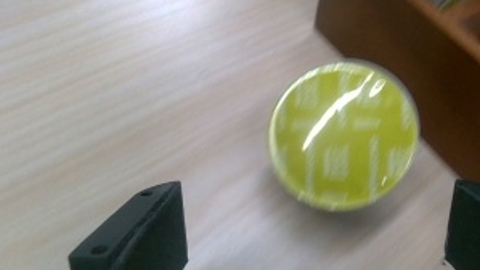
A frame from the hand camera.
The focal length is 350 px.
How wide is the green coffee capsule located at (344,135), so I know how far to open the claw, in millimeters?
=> approx. 56 millimeters
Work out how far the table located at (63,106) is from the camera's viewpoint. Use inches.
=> approx. 6.4 inches
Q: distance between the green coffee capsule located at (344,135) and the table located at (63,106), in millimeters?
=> approx. 131 millimeters
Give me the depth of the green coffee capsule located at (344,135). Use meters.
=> approx. 0.127 meters
